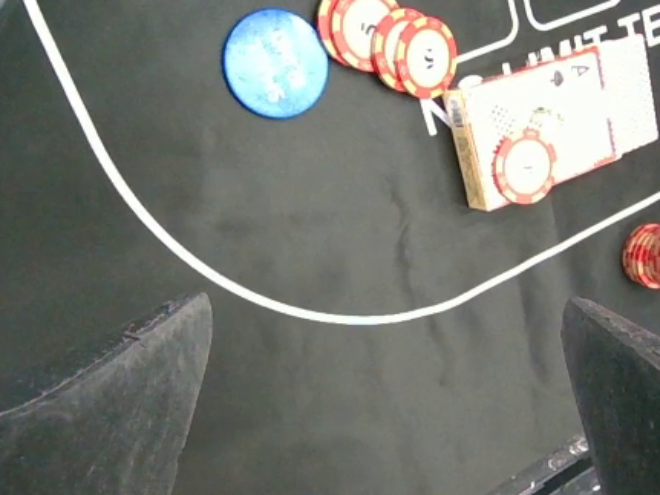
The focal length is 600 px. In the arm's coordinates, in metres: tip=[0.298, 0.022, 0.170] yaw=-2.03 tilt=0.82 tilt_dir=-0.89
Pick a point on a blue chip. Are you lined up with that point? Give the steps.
Blue chip: at (276, 63)
Going straight down, the gripper lands at: (256, 229)
Gap right in the image ≈ 0.011 m
Gap up in the image ≈ 0.078 m
Image right, in the arm's axes = (cos(yaw), sin(yaw)) = (cos(-2.03), sin(-2.03)) = (-0.443, -0.896)
Image up, in the arm's axes = (-sin(yaw), cos(yaw)) = (0.896, -0.443)
Move = gap right * image right + gap up * image up = 0.011 * (-0.443, -0.896) + 0.078 * (0.896, -0.443) = (0.065, -0.044) m
Goal = tip + move = (0.298, 0.022) + (0.065, -0.044) = (0.363, -0.022) m
Length of the move = sqrt(0.065^2 + (-0.044)^2) = 0.078 m
Lined up (within 0.02 m)? 0.078 >= 0.02, so no
